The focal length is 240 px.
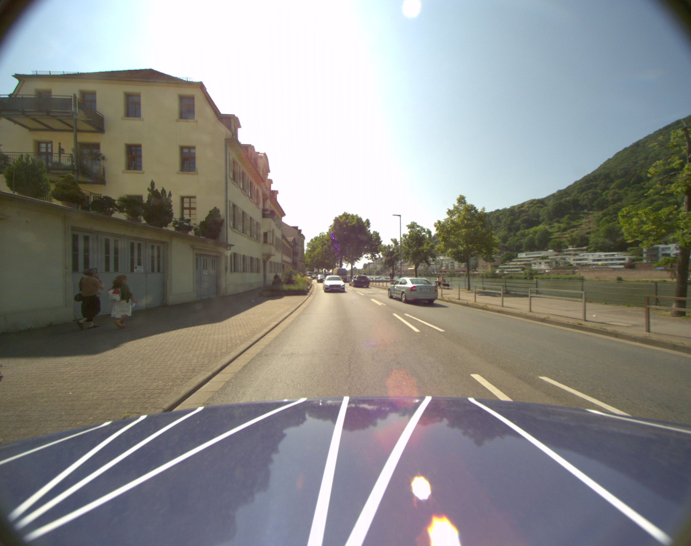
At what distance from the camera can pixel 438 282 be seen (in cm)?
2381

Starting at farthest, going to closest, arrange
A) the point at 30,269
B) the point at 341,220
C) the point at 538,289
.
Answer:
the point at 341,220 > the point at 538,289 > the point at 30,269

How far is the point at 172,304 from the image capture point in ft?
40.0

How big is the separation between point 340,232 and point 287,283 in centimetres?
3449

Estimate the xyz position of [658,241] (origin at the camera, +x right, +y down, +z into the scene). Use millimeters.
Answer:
(10151, -1113, 7892)

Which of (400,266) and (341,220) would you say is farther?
(341,220)

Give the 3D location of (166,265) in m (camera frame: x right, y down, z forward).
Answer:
(-8.85, -0.51, 11.88)

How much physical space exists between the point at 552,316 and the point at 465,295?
9.04m

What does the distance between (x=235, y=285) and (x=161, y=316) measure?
9.05 meters

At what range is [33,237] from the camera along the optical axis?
23.1ft

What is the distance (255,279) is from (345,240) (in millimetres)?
27226

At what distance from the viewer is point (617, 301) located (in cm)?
1014

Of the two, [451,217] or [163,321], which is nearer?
[163,321]

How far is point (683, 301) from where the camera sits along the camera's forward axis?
7.65 m

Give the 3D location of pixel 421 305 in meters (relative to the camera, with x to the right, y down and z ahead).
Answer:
(3.78, 1.48, 12.27)

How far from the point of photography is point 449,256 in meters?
21.0

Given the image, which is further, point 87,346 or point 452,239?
point 452,239

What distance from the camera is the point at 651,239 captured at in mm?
8028

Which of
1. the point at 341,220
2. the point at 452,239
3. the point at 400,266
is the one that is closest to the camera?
the point at 452,239

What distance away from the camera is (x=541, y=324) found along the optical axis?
8526 millimetres

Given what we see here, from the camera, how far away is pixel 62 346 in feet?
19.2

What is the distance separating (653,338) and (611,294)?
481 centimetres

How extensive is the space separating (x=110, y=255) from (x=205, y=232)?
644cm
